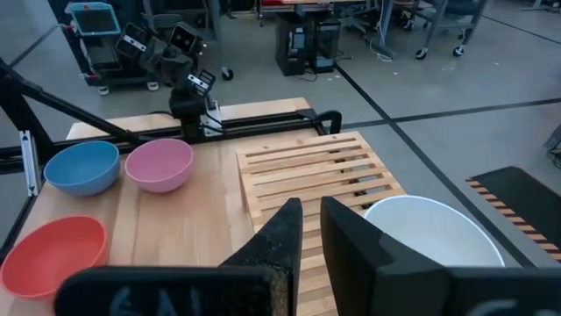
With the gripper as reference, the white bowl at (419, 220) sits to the right.
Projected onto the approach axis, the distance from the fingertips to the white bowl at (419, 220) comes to 21.8 centimetres.
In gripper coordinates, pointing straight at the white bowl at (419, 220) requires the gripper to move down.
